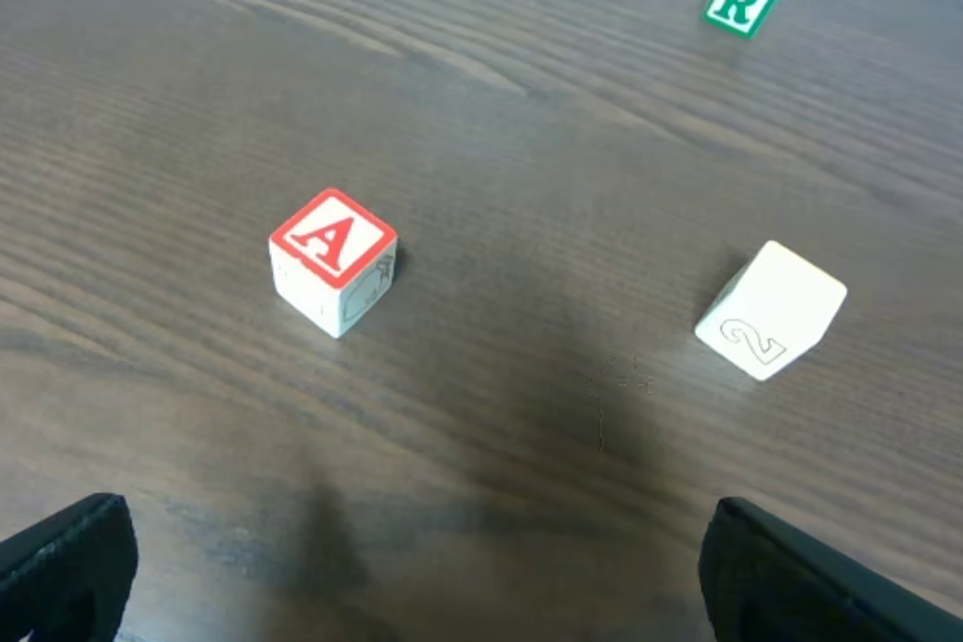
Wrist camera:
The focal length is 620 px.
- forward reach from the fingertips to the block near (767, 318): 0.109 m
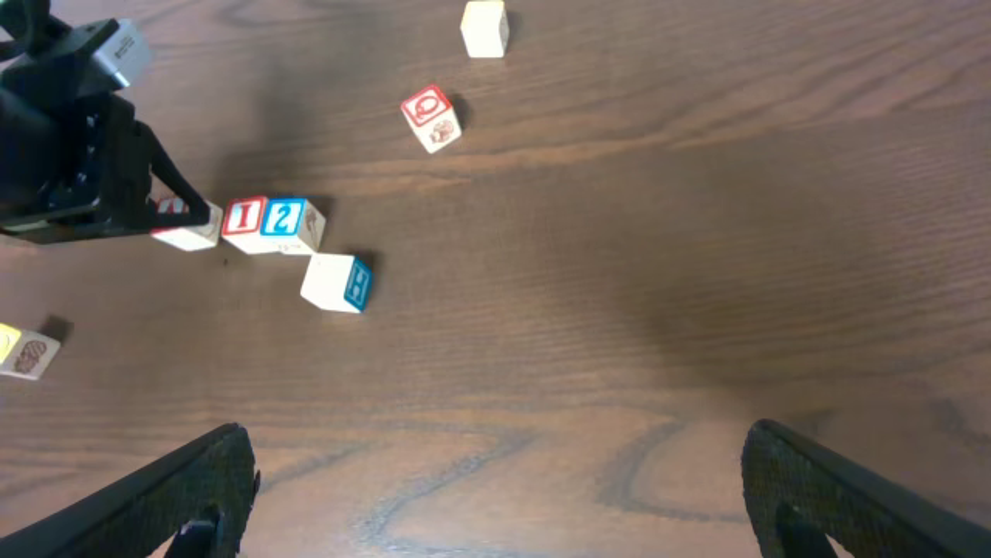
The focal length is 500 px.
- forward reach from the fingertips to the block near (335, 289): 0.212 m
